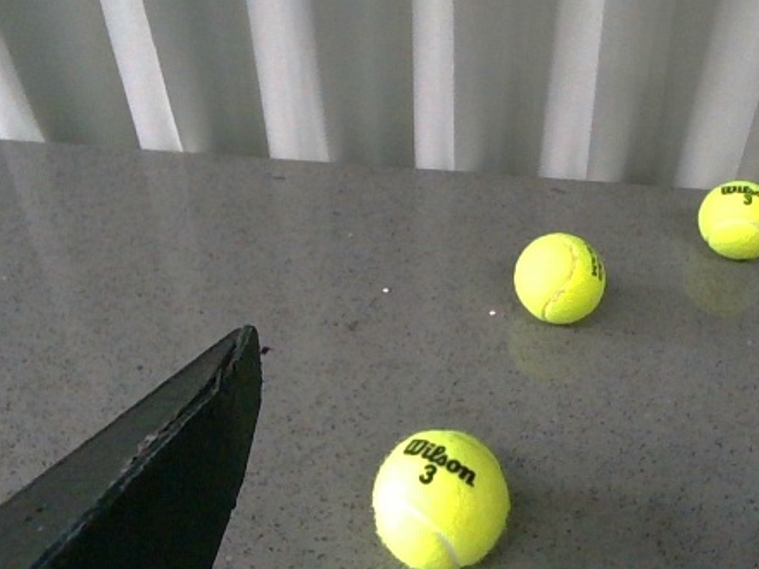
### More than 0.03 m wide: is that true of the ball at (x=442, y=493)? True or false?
true

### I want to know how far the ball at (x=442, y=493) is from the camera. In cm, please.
32.5 cm

